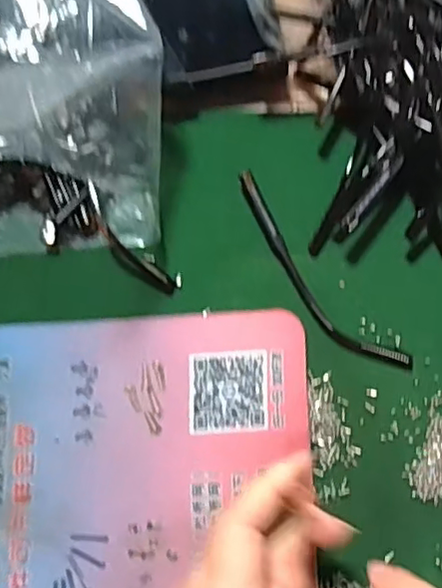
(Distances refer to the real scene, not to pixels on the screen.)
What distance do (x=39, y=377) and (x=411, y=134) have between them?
226mm

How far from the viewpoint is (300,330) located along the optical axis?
309 millimetres

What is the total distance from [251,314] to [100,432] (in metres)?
0.095

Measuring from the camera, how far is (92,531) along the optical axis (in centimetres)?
30.6

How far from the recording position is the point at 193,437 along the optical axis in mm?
305

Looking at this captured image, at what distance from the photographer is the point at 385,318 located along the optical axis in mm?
305

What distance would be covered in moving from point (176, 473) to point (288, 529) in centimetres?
8.4

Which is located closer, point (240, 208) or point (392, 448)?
point (392, 448)

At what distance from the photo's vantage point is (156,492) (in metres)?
0.304

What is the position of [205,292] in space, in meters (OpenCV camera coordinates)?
(-0.006, 0.000, 0.327)

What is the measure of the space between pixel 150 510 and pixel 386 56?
0.258 meters

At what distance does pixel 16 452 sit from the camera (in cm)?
32.3

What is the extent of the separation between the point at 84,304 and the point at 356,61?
0.191m

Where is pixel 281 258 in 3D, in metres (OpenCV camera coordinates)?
(0.034, -0.018, 0.323)

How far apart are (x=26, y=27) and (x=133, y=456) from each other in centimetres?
20.0

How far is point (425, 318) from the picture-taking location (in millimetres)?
302

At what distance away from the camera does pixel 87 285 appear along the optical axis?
340 millimetres

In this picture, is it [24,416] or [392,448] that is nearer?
[392,448]

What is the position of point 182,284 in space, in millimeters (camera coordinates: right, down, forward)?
(-17, -4, 330)

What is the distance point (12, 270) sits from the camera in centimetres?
35.1
